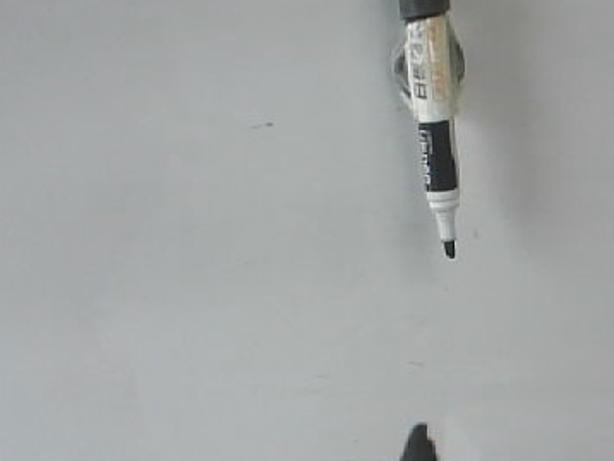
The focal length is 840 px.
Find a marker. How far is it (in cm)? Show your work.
Location: (427, 4)
Endpoints: (413, 111), (456, 107)
Size in pixels = sqrt((456 - 413)^2 + (111 - 107)^2) = 43 px
Real size: about 1.7 cm
Depth = focal length * real size / size in pixels = 840 * 1.7 / 43 = 33.2 cm
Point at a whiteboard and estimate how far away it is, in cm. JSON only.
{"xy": [156, 295], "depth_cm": 38.7}
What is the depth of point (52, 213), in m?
0.369
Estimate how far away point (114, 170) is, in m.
0.363
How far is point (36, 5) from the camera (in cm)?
33.5
